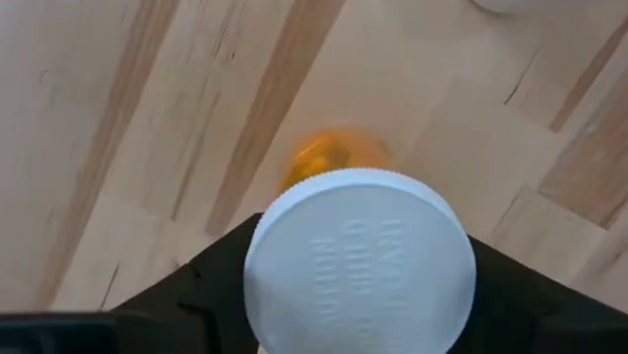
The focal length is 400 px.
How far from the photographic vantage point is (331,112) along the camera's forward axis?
5.12 inches

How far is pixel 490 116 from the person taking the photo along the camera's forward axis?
13.6cm

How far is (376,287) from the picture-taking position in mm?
74

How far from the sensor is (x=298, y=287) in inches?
2.88

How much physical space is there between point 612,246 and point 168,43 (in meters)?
0.181

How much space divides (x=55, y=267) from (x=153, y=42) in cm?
8.5

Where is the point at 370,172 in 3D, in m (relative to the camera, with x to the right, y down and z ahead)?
(0.010, -0.001, 0.073)

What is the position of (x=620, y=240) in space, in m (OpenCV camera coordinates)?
(0.122, 0.025, 0.157)

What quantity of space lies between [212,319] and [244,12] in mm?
92

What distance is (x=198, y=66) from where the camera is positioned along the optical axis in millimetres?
122

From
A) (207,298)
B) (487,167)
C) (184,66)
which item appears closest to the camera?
(207,298)

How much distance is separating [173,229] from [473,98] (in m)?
0.112

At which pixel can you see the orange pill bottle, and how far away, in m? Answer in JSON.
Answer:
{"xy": [353, 274], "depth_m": 0.073}

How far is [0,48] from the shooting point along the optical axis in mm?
115

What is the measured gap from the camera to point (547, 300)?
6.4 centimetres

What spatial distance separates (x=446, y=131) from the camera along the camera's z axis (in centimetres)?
13.6

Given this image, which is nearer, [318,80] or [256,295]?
[256,295]

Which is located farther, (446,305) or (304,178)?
(304,178)
